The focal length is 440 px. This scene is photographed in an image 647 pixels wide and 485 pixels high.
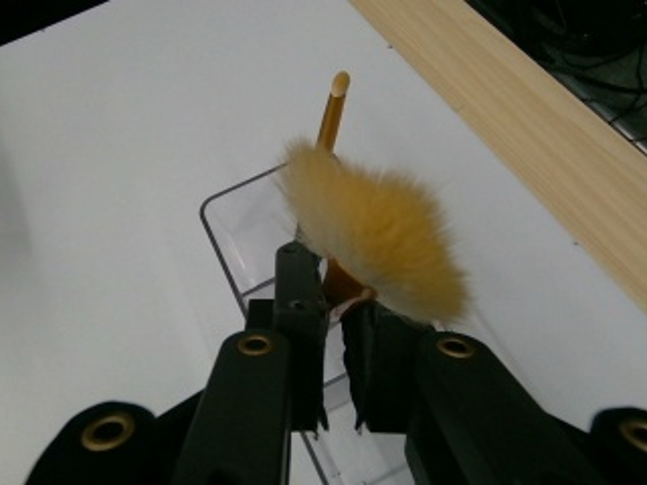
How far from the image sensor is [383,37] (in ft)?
1.196

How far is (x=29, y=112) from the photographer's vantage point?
13.53 inches

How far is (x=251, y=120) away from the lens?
332mm

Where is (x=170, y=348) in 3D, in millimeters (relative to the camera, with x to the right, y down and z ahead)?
(-92, 64, 256)

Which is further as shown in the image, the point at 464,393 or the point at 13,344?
the point at 13,344

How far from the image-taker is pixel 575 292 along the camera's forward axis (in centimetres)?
26.9

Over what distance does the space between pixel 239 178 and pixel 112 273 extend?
108mm

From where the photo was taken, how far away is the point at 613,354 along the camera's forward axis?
25.2 cm

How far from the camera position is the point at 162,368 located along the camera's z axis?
251 mm

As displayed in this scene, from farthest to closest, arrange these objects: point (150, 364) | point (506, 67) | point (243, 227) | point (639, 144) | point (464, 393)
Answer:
point (639, 144)
point (506, 67)
point (150, 364)
point (243, 227)
point (464, 393)

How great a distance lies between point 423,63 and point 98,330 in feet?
1.083

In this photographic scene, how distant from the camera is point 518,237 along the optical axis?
286mm

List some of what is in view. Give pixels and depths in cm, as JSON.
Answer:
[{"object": "organizer", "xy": [231, 237], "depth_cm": 17.8}]

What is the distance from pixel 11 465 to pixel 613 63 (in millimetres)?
1696

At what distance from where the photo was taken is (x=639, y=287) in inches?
11.69

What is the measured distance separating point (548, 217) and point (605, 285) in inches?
2.02

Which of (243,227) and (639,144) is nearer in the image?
(243,227)

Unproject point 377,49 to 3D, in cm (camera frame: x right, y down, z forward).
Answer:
(4.2, -15.6, 35.9)
